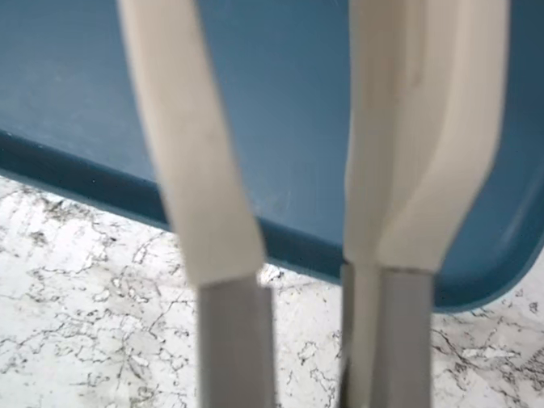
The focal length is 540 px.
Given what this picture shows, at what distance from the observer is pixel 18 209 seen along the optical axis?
0.216 m

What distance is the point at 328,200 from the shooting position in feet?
0.667

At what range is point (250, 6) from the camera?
179 mm

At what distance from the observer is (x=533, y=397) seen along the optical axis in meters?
0.237

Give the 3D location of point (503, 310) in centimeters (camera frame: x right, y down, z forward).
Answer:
(9.8, 4.1, 22.3)

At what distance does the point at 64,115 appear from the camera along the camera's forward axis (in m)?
0.197

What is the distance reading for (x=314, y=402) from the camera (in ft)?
0.796

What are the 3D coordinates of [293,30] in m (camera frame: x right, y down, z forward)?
(0.008, -0.056, 0.180)

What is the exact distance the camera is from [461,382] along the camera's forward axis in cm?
23.6

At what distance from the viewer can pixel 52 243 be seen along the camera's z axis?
22.1cm

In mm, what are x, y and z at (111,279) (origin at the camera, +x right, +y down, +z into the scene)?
(-62, 27, 225)

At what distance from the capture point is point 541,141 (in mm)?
190
